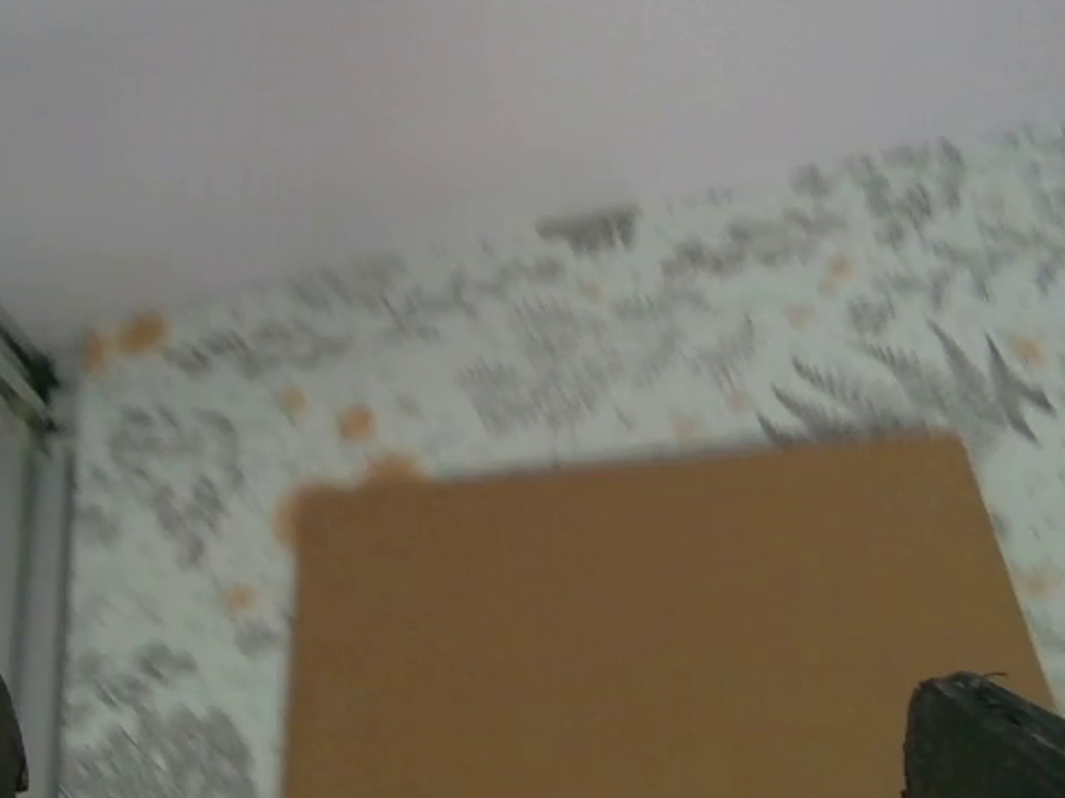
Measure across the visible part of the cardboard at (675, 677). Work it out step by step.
True size ≈ 30.0 cm
Edge pixels: (292, 677), (1039, 677)
Size in pixels = 1039 − 292 = 747 px
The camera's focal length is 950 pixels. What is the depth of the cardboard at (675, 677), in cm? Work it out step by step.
Distance from the camera = focal length × true size / size in pixels = 950 × 30.0 / 747 = 38.2 cm
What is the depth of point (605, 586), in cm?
42.3
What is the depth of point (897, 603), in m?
0.39
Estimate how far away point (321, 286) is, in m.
0.54
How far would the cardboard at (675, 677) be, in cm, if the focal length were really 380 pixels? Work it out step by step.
Distance from the camera = focal length × true size / size in pixels = 380 × 30.0 / 747 = 15.3 cm
